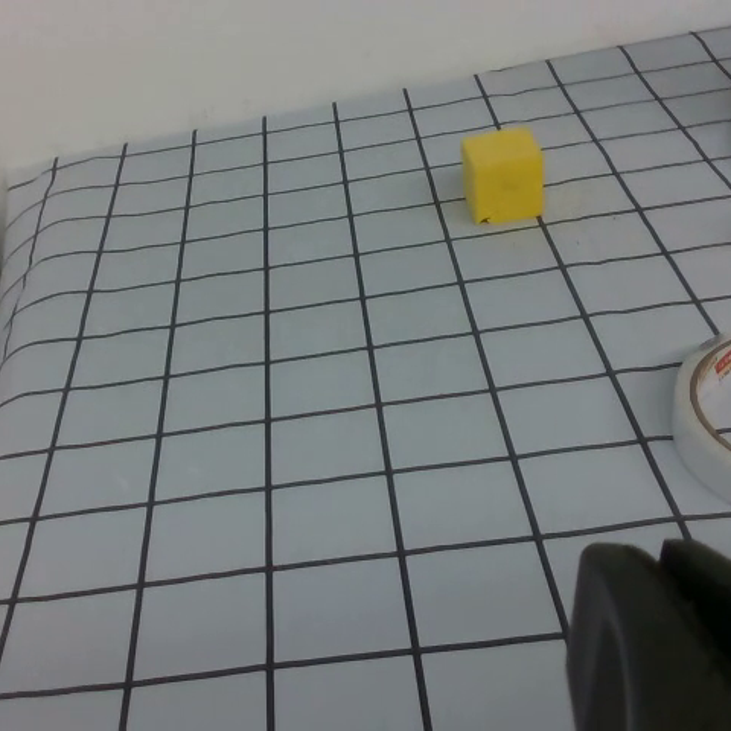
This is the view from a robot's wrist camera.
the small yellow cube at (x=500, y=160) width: 3.9 centimetres.
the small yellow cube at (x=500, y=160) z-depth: 46.8 centimetres.
